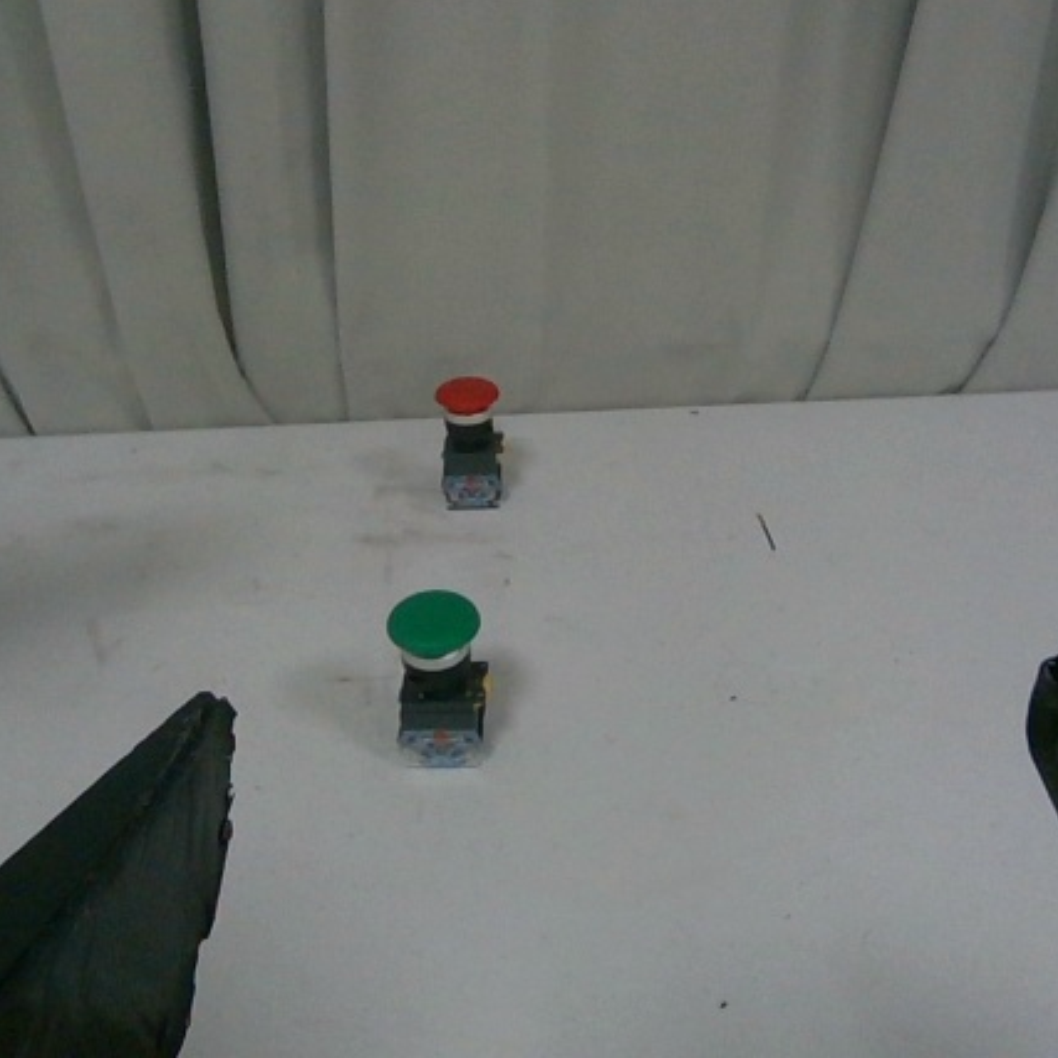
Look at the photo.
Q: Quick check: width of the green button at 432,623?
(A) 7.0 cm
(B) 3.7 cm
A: B
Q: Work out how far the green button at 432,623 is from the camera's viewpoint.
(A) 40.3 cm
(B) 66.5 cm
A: A
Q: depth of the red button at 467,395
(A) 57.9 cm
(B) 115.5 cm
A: A
